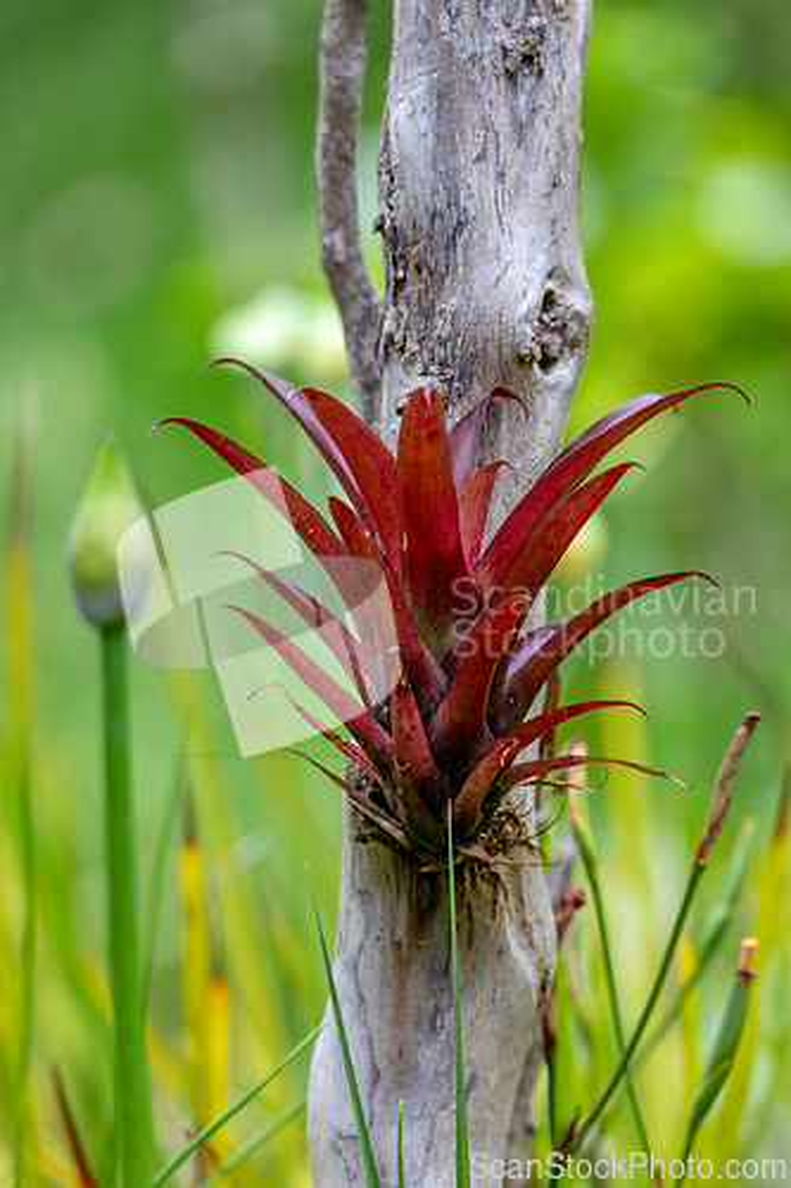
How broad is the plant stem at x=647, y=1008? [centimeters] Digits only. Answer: 0.5
